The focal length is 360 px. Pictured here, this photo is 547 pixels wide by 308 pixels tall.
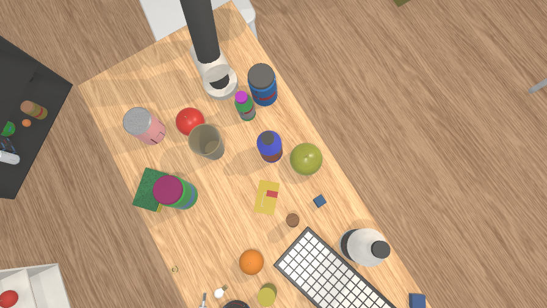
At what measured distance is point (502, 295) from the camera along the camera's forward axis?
66.33 inches

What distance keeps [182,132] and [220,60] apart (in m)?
0.227

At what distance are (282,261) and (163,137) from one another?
0.462m

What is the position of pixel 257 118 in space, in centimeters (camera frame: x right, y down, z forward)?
(-4.3, -9.9, 100.5)

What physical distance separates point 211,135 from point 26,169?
59.86 inches

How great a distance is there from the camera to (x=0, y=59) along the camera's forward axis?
1.782 metres

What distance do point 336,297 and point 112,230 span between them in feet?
4.526

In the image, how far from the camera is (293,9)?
81.31 inches

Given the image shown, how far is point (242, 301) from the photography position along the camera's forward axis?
2.940ft

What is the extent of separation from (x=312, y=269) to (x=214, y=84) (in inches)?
21.07

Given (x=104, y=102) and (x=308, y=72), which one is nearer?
(x=104, y=102)

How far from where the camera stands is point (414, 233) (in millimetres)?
1766

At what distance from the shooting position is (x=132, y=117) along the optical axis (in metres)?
0.909

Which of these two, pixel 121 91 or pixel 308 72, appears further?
pixel 308 72

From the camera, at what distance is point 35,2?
217.5cm

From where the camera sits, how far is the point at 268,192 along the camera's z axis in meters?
0.958

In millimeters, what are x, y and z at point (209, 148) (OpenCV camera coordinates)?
(-173, -16, 990)

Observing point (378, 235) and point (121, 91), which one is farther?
point (121, 91)

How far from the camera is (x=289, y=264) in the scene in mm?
900

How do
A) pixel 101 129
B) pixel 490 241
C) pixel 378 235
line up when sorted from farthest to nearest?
pixel 490 241 > pixel 101 129 > pixel 378 235

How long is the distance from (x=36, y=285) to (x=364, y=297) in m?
1.706

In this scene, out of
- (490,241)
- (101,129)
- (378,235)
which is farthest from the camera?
(490,241)

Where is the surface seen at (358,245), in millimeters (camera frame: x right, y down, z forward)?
(165, 178, 711)
